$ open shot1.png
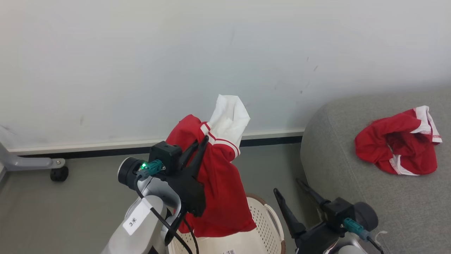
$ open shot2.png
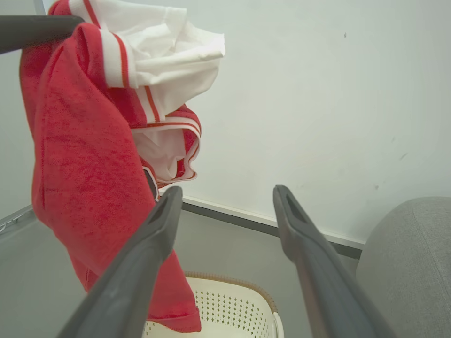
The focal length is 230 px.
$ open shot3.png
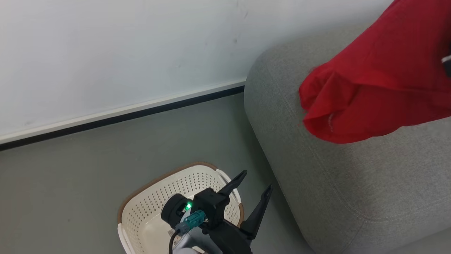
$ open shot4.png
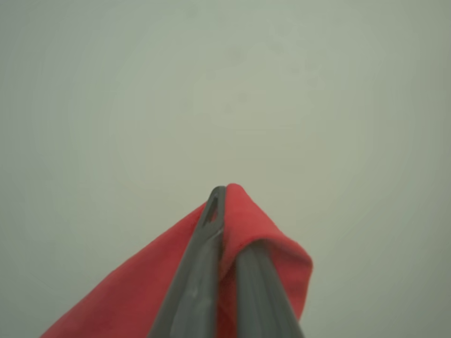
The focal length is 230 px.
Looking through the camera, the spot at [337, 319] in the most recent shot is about 0.582 m away.
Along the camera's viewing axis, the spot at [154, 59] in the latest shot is 0.569 m out.
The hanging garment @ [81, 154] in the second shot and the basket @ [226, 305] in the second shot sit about 0.444 m from each other.
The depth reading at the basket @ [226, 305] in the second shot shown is 0.470 m.
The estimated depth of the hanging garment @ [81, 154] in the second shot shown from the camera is 0.164 m.
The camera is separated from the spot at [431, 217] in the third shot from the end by 0.344 m.
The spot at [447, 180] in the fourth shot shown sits 0.570 m from the camera.
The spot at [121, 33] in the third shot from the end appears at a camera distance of 0.178 m.
